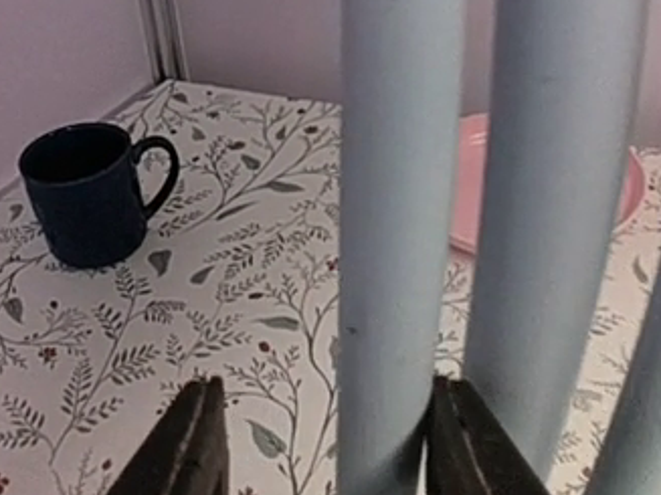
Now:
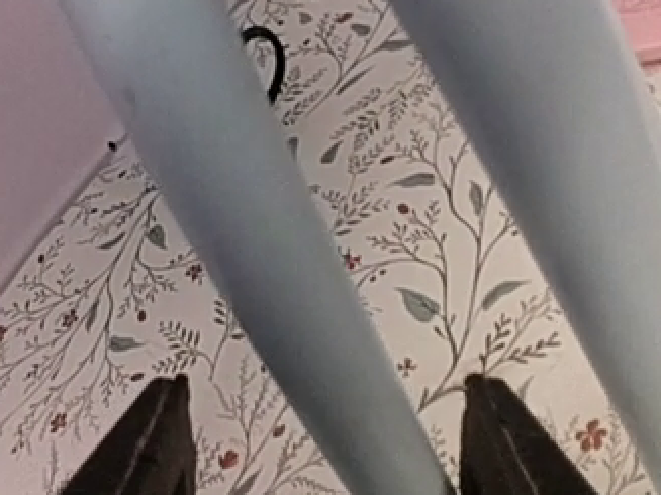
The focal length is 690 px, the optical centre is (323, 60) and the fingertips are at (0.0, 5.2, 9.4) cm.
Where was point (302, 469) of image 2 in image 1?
out of view
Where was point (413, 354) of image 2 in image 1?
[254, 484]
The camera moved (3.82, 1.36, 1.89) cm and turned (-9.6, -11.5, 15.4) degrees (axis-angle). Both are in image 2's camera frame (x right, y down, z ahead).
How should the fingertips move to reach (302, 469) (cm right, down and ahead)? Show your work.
Same point in image 1: out of view, so can't triangulate
Depth by eye ≈ 29.6 cm
Right of the camera ≈ -1.0 cm
Down from the camera ≈ 20.0 cm
Offset = (right, down, depth) − fingertips = (-1.0, 20.0, 29.6) − (0.0, 5.2, 9.4) = (-1.0, 14.8, 20.2) cm
Between the fingers? no
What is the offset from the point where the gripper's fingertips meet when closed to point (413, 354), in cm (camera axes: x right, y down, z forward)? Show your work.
Same point in image 1: (254, 484)
Lens distortion: large, but it mostly cancels out here
With the camera's turn undone = (254, 484) rotated by (9.6, 11.5, -15.4) degrees = (484, 329)
Shift in x = 484 − 413 = 71 px
Pixels from centre = 484 − 323 = 161 px
Depth = (focal length × move right − pixels from centre × move ahead) / shift = (690 × 3.82 − 161 × 1.89) / 71 = (2635.8 − 304.29) / 71 = 2331.51 / 71 = 32.8 cm
Right of the camera ≈ 4.6 cm
Down from the camera ≈ 15.0 cm
Offset = (right, down, depth) − fingertips = (4.6, 15.0, 32.8) − (0.0, 5.2, 9.4) = (4.6, 9.8, 23.4) cm
Between the fingers? no
